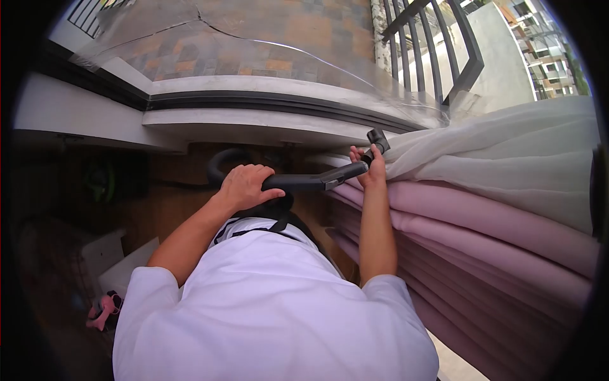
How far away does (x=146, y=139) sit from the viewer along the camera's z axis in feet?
2.185

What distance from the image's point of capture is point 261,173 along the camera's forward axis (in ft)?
1.351

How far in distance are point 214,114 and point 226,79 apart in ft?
0.506

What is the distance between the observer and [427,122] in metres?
0.637

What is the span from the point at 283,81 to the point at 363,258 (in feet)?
2.196

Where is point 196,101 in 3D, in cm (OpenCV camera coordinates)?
(-43.1, -34.9, 61.1)

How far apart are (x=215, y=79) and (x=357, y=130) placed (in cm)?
60.9

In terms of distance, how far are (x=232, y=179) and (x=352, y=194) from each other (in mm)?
472

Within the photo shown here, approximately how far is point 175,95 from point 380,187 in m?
0.817

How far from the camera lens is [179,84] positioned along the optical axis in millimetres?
583

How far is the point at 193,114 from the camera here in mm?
611

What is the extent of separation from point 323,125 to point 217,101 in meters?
0.425

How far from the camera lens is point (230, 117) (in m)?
0.650

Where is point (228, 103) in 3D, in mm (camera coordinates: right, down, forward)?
(-295, -336, 642)

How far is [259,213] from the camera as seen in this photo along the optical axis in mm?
513

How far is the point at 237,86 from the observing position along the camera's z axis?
2.088 feet

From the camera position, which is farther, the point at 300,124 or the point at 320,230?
the point at 320,230

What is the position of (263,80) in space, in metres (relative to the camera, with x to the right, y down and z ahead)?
(-0.169, -0.434, 0.656)

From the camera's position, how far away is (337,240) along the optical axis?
4.190ft

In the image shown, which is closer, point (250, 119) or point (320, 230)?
point (250, 119)
